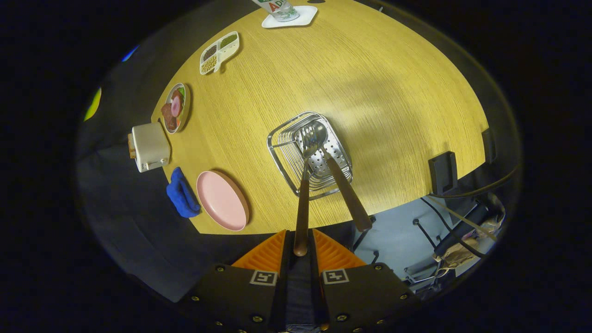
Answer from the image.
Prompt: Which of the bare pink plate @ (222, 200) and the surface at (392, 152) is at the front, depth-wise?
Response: surface at (392, 152)

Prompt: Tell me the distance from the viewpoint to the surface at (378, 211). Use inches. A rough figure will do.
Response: 10

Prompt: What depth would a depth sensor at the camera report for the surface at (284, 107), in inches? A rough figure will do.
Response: 10

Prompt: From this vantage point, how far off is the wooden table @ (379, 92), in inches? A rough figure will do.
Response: 7

